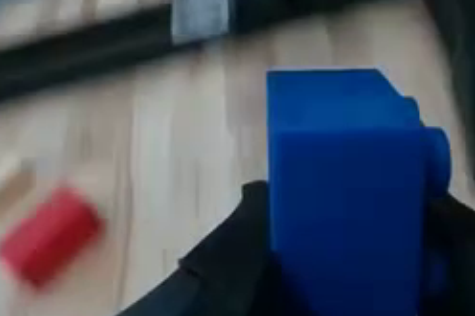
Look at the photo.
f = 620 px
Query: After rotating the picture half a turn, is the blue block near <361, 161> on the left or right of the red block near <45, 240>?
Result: Left
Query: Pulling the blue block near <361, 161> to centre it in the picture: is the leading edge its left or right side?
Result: Left
